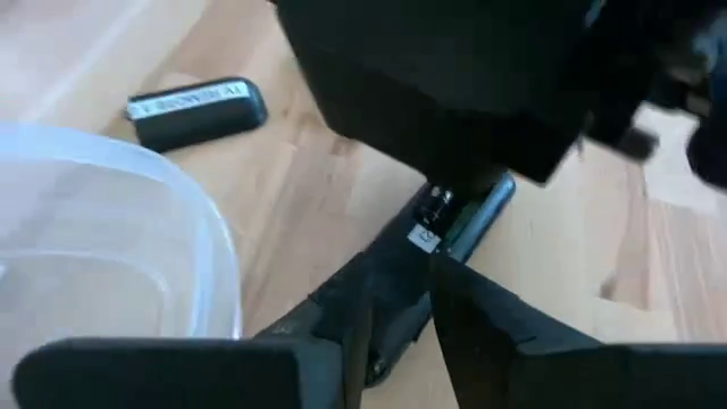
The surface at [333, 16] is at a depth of 2.4 inches.
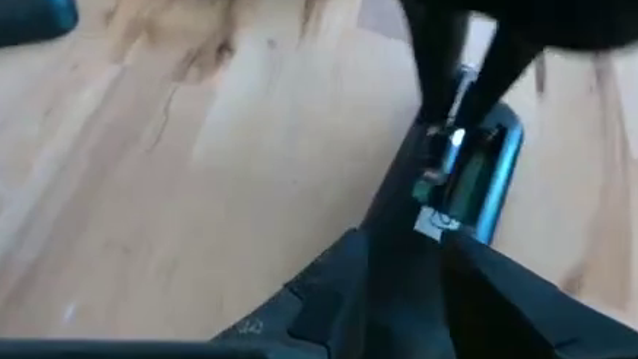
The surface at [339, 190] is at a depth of 6.5 inches.
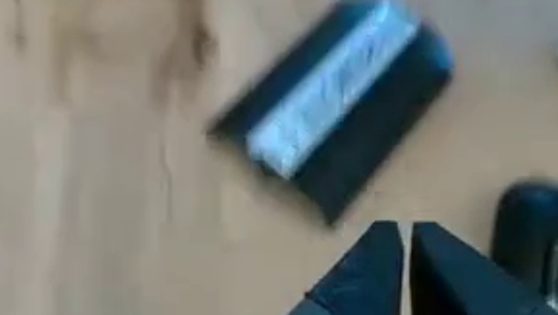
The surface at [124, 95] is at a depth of 6.6 inches.
